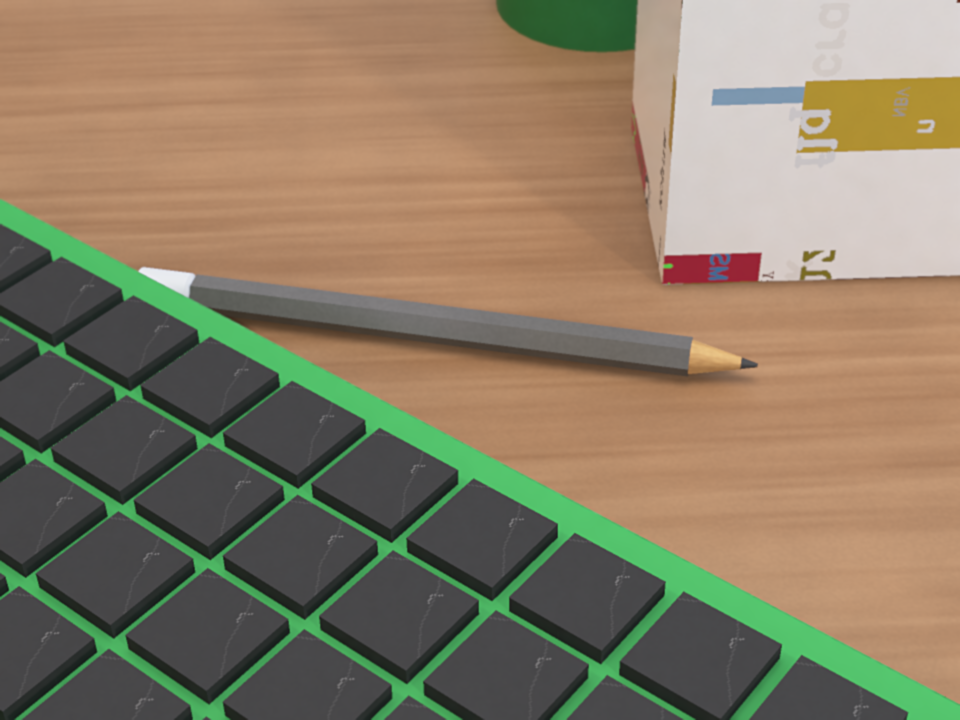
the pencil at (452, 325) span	10.9 centimetres
